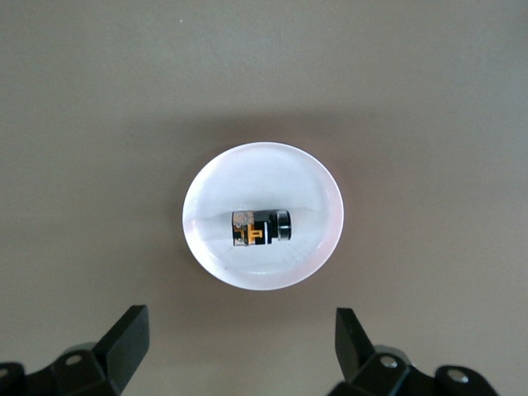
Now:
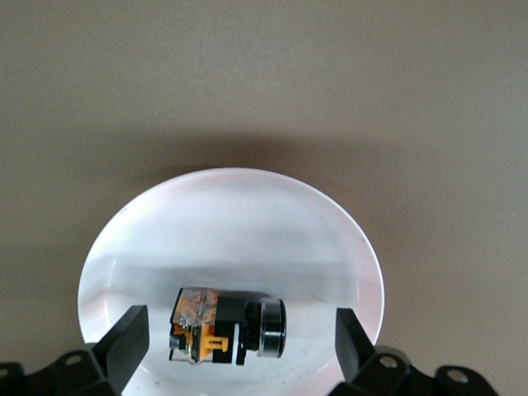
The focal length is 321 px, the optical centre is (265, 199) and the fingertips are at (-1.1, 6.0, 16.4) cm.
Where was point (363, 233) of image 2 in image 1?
[328, 172]
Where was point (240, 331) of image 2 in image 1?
[267, 225]
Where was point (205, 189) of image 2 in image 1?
[239, 156]
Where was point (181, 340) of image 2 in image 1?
[238, 234]
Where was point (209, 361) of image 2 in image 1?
[253, 244]
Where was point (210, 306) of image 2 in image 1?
[250, 217]
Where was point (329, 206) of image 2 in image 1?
[308, 158]
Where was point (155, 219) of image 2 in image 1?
[214, 176]
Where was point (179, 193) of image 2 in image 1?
[225, 160]
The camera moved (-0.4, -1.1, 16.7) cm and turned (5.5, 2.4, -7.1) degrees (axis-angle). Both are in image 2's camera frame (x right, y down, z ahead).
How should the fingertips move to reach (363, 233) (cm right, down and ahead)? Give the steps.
In image 1: (328, 172)
Lens distortion: small
Corrected for the turn = (328, 172) rotated by (-5.5, -2.4, 7.1) degrees = (315, 210)
Disparity in x = 315 − 363 = -48 px
Pixels from centre = 315 − 265 = 50 px
Depth = (focal length × move right − pixels from centre × move ahead) / disparity = (321 × (-0.4) − 50 × 16.7) / (-48) = (-128.4 − 835) / (-48) = -963.4 / (-48) = 20.1 cm
Right of the camera = (x − centre x) × depth / focal length = (363 − 265) × 20.1 / 321 = 6.1 cm
Down from the camera = (y − centre y) × depth / focal length = (233 − 199) × 20.1 / 321 = 2.1 cm
From the fingertips = (right, down, depth) − fingertips = (6.1, 2.1, 20.1) − (-1.1, 6.0, 16.4) = (7.2, -3.9, 3.7) cm
Between the fingers? no
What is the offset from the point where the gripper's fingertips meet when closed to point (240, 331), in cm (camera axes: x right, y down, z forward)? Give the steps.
In image 1: (267, 225)
Lens distortion: small
Corrected for the turn = (267, 225) rotated by (-5.5, -2.4, 7.1) degrees = (248, 256)
Disparity in y = 256 − 331 = -75 px
Pixels from centre = 256 − 199 = 57 px
Depth = (focal length × move down − pixels from centre × move ahead) / disparity = (321 × (-1.1) − 57 × 16.7) / (-75) = (-353.1 − 951.9) / (-75) = -1305 / (-75) = 17.4 cm
Right of the camera = (x − centre x) × depth / focal length = (240 − 265) × 17.4 / 321 = -1.4 cm
Down from the camera = (y − centre y) × depth / focal length = (331 − 199) × 17.4 / 321 = 7.2 cm
From the fingertips = (right, down, depth) − fingertips = (-1.4, 7.2, 17.4) − (-1.1, 6.0, 16.4) = (-0.3, 1.2, 1.0) cm
Between the fingers? maybe
